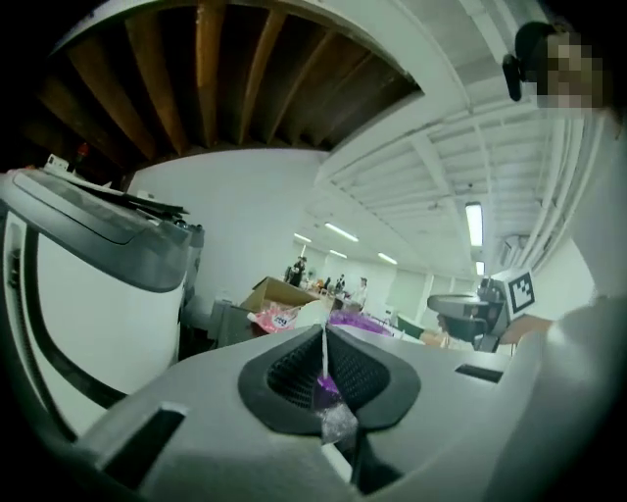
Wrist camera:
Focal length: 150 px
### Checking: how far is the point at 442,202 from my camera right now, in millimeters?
About 1551mm.

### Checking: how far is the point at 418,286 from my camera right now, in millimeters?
About 5184mm.

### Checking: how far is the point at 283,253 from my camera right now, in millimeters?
About 1593mm.

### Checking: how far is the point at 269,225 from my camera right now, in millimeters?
About 1464mm.

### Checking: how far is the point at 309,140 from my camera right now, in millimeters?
About 1436mm.

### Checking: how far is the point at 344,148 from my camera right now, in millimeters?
About 1385mm.

